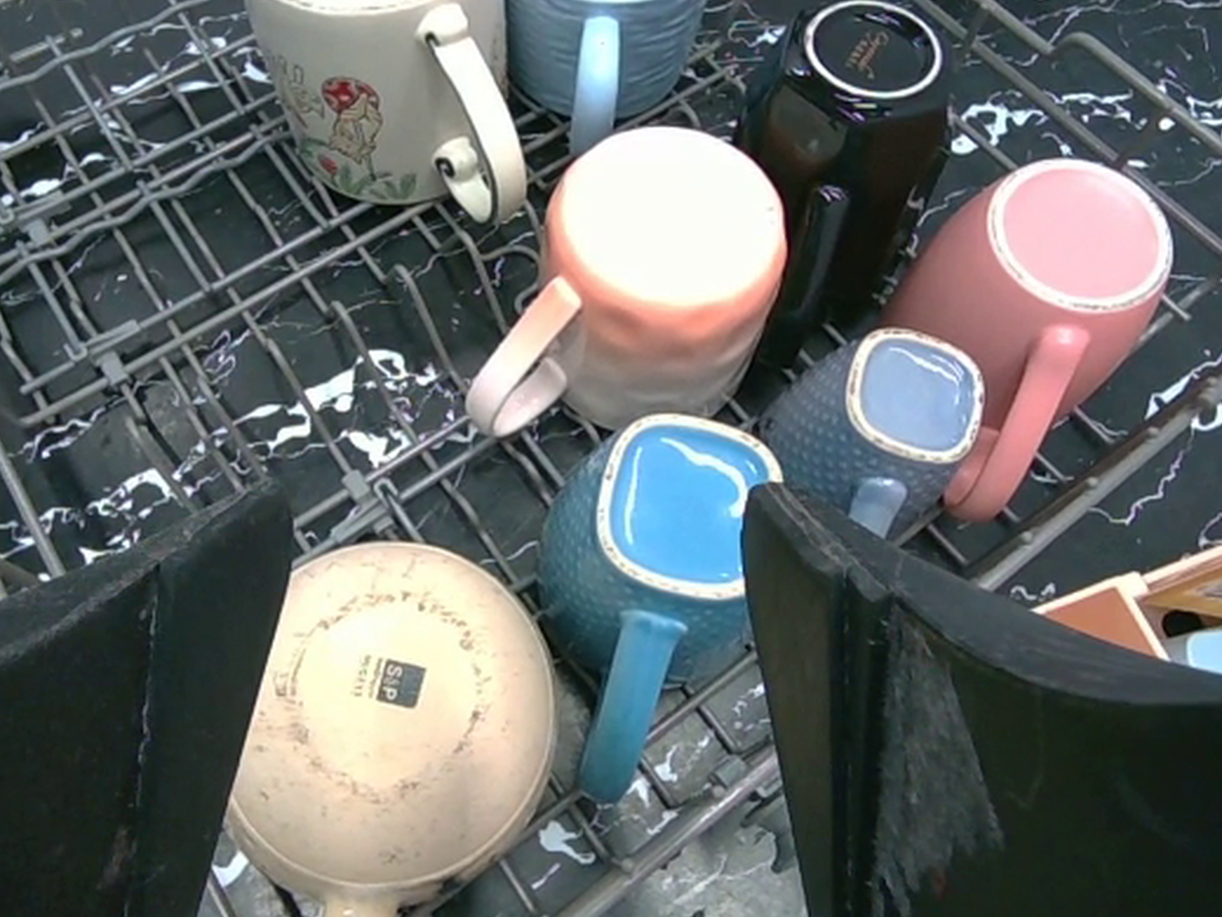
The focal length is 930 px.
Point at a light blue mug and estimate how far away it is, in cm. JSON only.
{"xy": [642, 563], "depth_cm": 24.5}
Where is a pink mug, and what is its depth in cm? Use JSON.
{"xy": [1044, 278], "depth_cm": 28.6}
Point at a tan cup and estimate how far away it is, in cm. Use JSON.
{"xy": [403, 739], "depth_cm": 23.0}
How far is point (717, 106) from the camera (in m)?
0.462
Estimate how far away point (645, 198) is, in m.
0.309
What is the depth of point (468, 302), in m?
0.408
